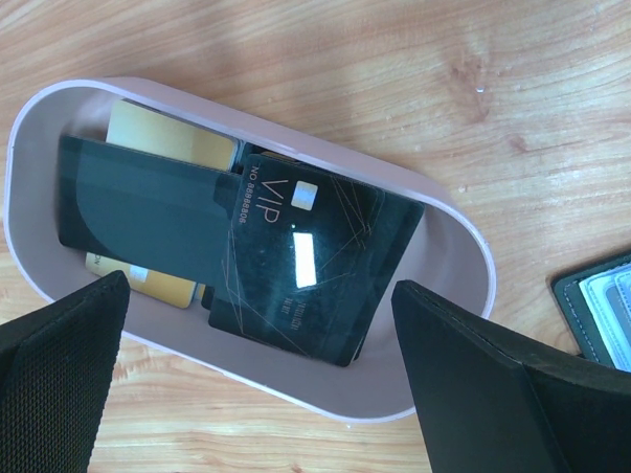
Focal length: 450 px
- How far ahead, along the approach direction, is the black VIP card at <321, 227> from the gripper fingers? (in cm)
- Something like 4 cm.
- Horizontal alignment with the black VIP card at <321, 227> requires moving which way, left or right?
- Easy: right.
